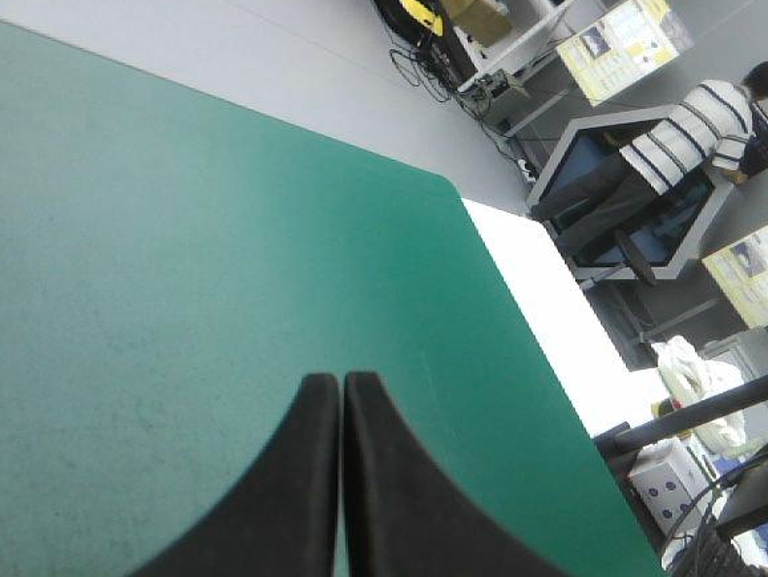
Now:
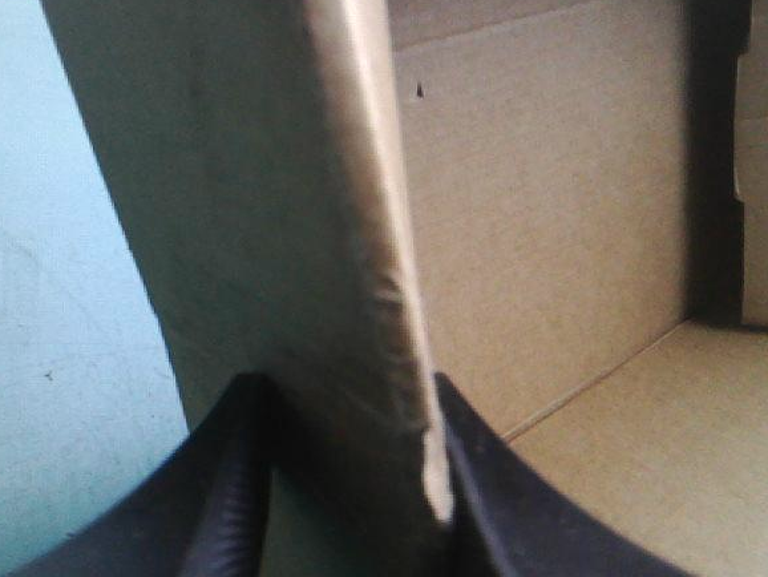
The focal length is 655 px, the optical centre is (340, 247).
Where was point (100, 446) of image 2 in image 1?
[5, 546]
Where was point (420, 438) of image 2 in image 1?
moved
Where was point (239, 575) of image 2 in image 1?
on the gripper
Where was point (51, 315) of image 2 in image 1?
out of view
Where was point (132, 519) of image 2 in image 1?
on the gripper
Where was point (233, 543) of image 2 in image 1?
on the gripper
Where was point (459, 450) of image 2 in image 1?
on the gripper
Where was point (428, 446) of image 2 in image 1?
moved
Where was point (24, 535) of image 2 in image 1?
out of view
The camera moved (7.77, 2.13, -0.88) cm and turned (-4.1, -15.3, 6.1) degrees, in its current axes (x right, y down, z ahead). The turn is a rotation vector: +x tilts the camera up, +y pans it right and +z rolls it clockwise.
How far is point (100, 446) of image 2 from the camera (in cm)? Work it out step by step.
In image 1: (5, 546)
Lens distortion: small
With the camera's turn undone = (5, 546) rotated by (4.1, 15.3, -6.1) degrees = (236, 490)
Parallax in x = 236 - 100 = 136 px
Pixels from centre = 236 - 340 = -104 px
Depth = (focal length * move right - pixels from centre * move ahead) / parallax = (655 * 7.77 - (-104) * (-0.88)) / 136 = (5089.35 - 91.52) / 136 = 4997.83 / 136 = 36.7 cm
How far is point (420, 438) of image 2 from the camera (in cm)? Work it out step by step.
In image 1: it moved, so can't triangulate
Estimated depth ~ 9.0 cm
